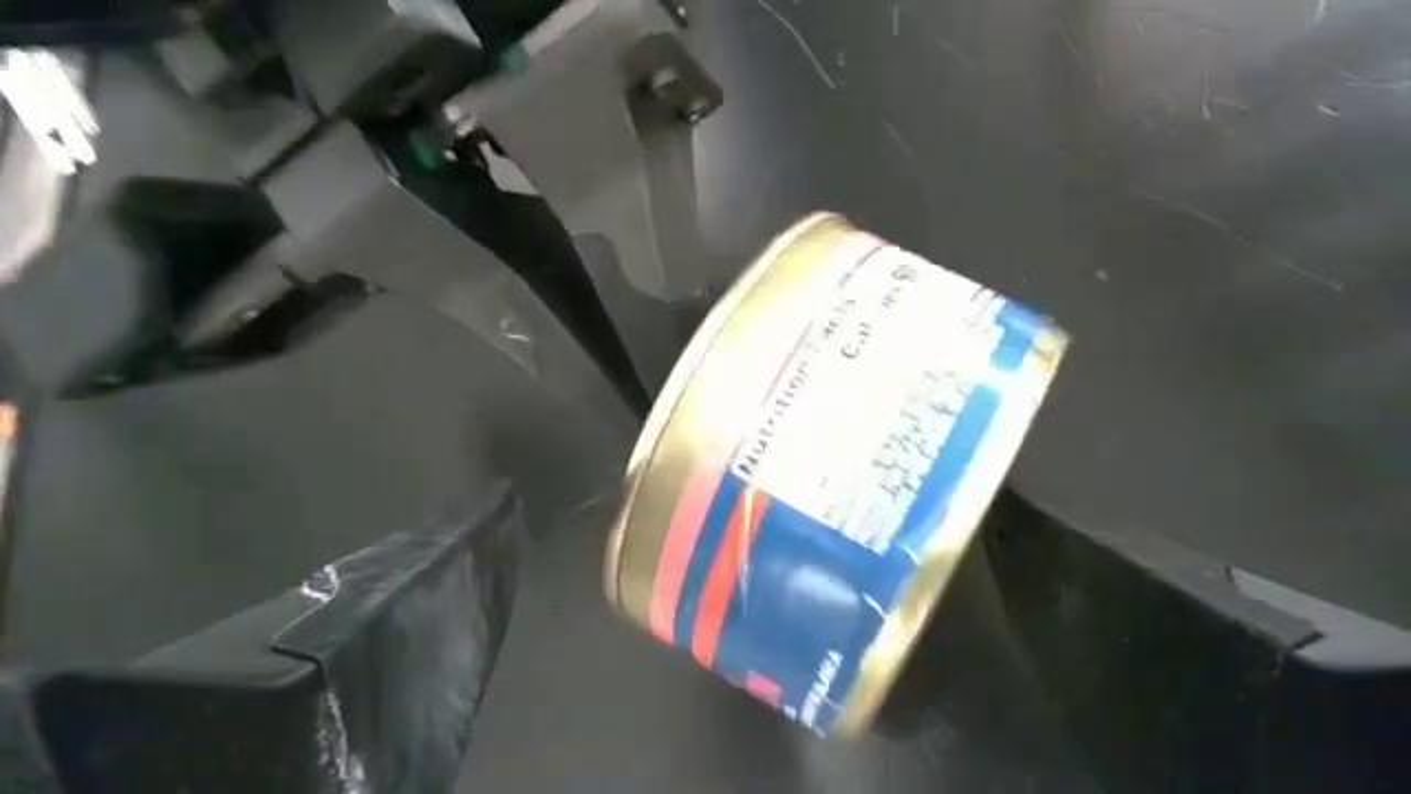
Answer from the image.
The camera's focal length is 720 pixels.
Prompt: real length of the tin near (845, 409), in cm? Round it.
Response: 7 cm

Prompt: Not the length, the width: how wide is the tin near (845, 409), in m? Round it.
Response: 0.05 m

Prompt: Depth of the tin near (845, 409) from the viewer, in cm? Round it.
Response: 10 cm

